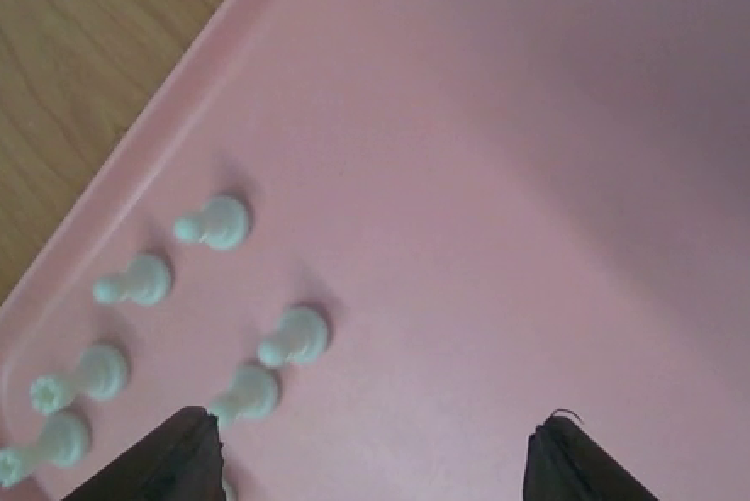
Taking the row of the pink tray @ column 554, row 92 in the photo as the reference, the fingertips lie below it.
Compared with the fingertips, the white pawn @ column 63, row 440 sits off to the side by 103 mm left.
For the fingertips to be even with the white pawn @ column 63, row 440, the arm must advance 88 mm.
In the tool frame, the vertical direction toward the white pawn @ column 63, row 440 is down.
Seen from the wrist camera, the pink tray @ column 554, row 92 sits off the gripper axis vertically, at 28 mm up.
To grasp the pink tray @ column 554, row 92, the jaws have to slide right.
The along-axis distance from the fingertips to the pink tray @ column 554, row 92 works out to 92 mm.
